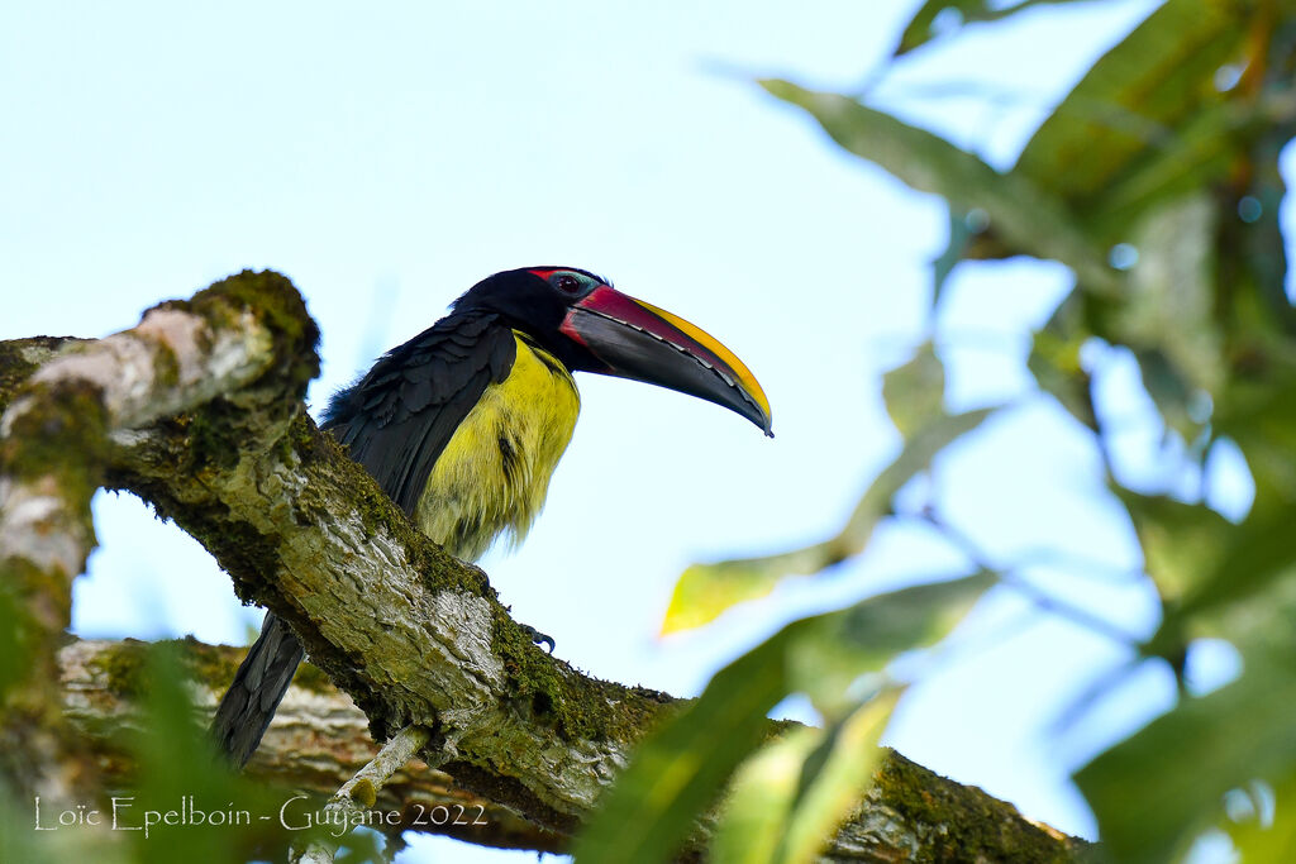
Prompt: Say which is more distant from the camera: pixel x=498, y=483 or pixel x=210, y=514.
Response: Pixel x=498, y=483

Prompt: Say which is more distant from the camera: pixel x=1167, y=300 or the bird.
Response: The bird

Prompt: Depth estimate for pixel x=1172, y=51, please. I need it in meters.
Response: About 0.548 m

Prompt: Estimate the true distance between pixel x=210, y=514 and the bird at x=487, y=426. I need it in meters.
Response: About 0.293 m

